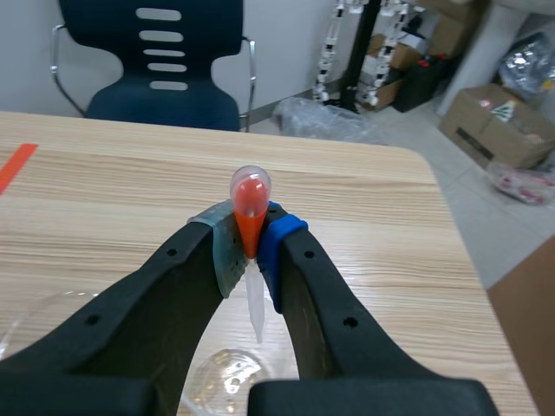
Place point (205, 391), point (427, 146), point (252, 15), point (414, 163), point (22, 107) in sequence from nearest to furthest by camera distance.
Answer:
point (205, 391) → point (414, 163) → point (22, 107) → point (252, 15) → point (427, 146)

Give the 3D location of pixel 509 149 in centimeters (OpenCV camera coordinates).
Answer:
(109.3, -27.4, 161.8)

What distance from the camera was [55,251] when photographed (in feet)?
1.083

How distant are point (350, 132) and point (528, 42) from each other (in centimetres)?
104.2

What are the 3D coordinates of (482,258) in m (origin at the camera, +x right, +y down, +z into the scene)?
(0.815, 0.215, 1.372)

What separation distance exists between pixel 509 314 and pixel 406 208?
44.6 centimetres

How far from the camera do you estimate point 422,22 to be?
6.304 ft

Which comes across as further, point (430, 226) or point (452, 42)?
point (452, 42)

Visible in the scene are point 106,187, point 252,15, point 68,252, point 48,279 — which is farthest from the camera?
point 252,15

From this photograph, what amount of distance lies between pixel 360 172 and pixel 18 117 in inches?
18.47

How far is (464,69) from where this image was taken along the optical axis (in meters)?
1.834

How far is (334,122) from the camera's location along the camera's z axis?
5.345 feet

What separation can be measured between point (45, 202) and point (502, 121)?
6.079 feet

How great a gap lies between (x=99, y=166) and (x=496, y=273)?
144.8cm

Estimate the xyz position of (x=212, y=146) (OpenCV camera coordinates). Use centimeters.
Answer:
(-9.7, -8.1, 46.2)

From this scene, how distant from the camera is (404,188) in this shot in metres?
0.457

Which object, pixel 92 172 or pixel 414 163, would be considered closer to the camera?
pixel 92 172

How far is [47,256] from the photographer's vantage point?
32.6cm

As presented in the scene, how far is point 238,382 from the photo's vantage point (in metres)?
0.274

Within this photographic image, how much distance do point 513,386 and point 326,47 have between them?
1.585 m

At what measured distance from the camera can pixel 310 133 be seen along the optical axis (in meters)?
1.606

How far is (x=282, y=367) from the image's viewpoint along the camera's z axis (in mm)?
287

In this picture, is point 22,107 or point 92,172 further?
point 22,107
